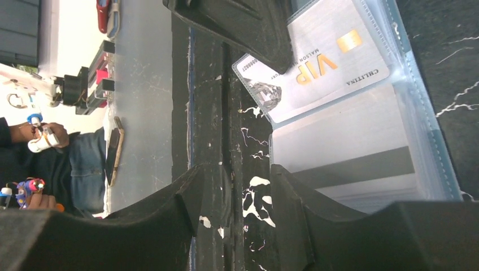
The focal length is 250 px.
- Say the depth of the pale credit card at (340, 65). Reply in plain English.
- Depth: 0.145 metres.
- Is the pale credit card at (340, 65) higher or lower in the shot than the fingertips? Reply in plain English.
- In the shot, the pale credit card at (340, 65) appears higher than the fingertips.
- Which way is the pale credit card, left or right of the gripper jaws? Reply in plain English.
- My answer: right.
